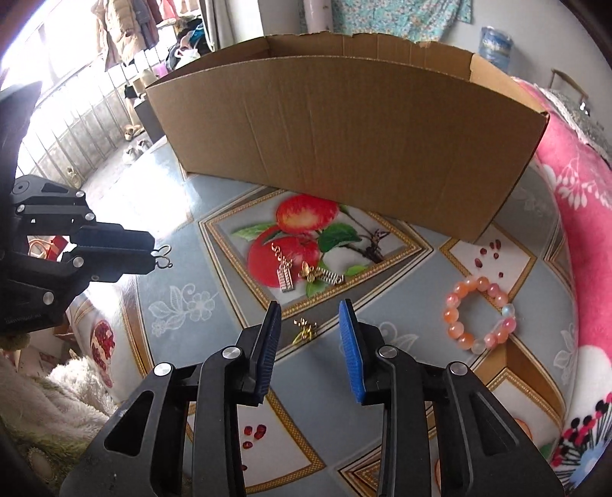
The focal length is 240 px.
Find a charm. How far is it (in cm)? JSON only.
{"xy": [311, 273], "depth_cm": 14.6}
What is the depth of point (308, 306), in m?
0.14
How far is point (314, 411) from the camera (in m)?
0.10
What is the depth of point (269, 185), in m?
0.19
